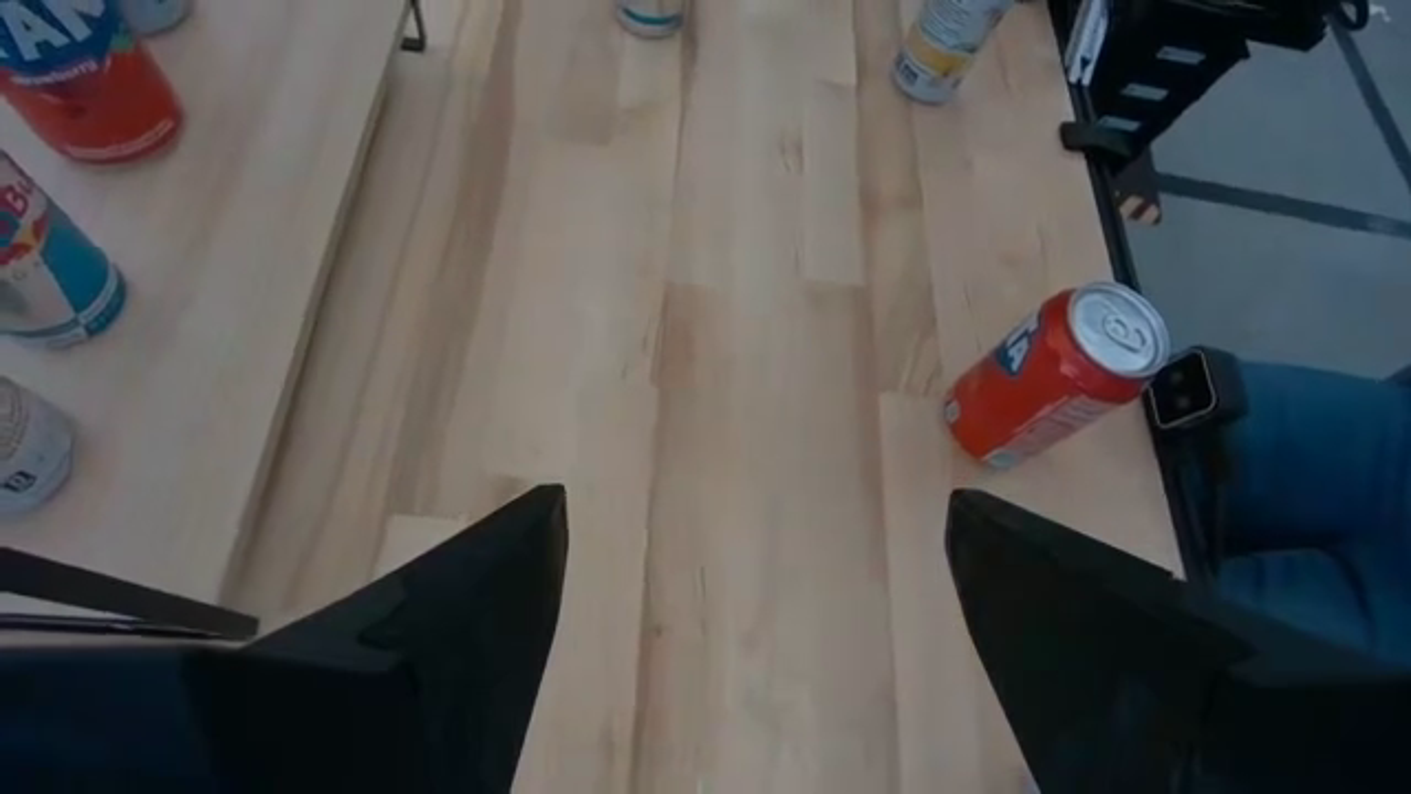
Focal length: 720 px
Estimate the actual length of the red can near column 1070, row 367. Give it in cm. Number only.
12.5
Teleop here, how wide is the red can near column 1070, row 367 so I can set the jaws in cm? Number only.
6.3
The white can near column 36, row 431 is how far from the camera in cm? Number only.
28.6
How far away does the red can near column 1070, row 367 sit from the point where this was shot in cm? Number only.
35.0
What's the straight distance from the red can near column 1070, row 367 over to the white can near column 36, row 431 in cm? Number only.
45.5
